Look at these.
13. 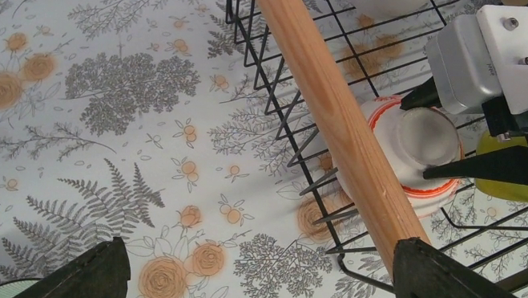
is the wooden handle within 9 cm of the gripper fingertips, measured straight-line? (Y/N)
Y.
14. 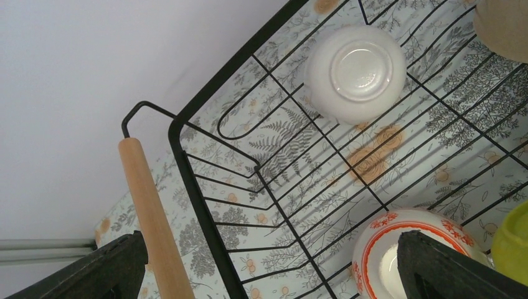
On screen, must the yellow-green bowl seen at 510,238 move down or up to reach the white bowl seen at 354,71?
Up.
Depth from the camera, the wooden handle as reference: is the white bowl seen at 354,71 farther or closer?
Farther.
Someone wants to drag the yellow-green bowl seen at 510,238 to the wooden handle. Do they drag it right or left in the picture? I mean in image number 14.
Left.
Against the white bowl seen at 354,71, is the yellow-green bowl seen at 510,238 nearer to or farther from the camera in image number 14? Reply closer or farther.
Closer.
